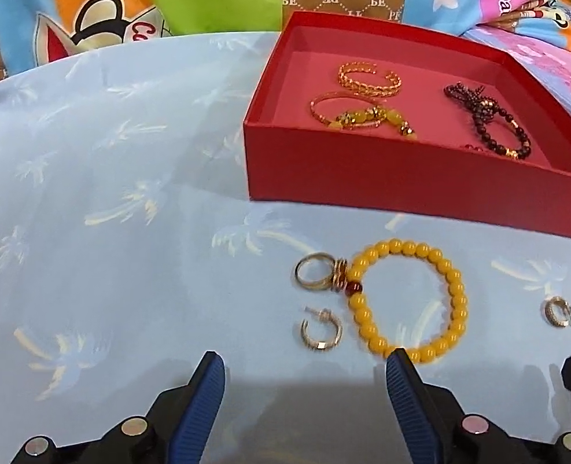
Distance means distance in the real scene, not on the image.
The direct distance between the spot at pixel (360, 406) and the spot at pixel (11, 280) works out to 20.0 cm.
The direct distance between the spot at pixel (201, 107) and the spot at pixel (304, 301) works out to 19.2 cm.
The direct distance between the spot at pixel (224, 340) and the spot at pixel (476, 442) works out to 10.9 cm.
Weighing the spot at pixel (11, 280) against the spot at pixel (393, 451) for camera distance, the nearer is the spot at pixel (393, 451).
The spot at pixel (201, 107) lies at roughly 27.4 cm from the camera.
